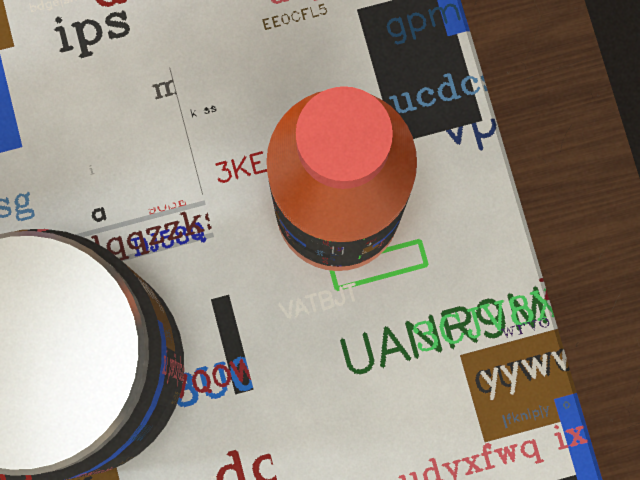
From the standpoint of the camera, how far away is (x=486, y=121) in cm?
55.0

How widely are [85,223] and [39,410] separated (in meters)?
0.129

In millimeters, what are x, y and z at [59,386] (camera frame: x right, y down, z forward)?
(-86, 48, 432)

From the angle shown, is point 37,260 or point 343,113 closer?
point 343,113

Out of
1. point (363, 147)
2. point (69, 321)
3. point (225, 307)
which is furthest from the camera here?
point (225, 307)

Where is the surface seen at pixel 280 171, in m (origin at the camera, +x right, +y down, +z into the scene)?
(-0.013, -0.023, 0.438)

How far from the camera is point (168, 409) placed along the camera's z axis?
506 millimetres

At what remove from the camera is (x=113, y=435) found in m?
0.438

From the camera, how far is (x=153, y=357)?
1.479ft

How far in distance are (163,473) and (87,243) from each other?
119mm

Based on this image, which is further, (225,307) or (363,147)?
(225,307)

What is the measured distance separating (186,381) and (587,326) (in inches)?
34.13

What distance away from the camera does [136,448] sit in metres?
0.495

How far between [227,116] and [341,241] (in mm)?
117

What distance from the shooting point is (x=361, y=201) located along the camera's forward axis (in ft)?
1.408

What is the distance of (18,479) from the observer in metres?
0.446

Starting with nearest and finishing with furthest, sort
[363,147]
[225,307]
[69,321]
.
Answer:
1. [363,147]
2. [69,321]
3. [225,307]

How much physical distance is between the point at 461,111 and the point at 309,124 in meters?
0.158

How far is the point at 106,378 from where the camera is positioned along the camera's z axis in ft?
1.418

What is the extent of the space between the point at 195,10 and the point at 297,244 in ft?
0.397

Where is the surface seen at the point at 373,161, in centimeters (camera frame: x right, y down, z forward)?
(1.7, -2.4, 40.5)

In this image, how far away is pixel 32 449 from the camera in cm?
42.9
